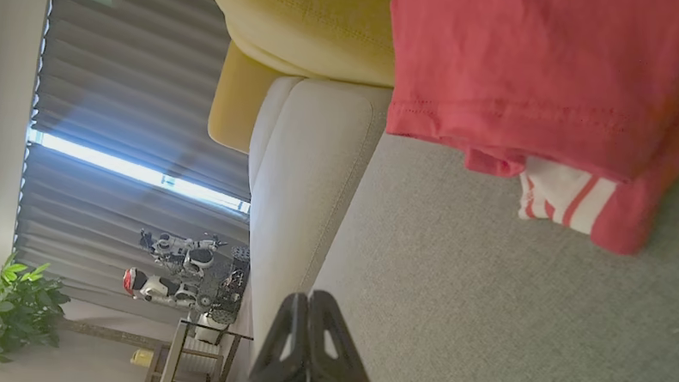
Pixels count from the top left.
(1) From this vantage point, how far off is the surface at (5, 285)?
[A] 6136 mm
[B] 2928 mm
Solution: [B]
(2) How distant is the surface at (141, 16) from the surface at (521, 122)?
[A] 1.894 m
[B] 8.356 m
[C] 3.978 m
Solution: [C]
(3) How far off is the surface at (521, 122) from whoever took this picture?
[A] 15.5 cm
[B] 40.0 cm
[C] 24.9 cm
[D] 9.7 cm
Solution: [A]
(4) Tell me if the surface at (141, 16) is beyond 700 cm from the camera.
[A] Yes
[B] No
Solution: [B]
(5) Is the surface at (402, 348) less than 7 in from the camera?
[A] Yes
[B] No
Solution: [B]
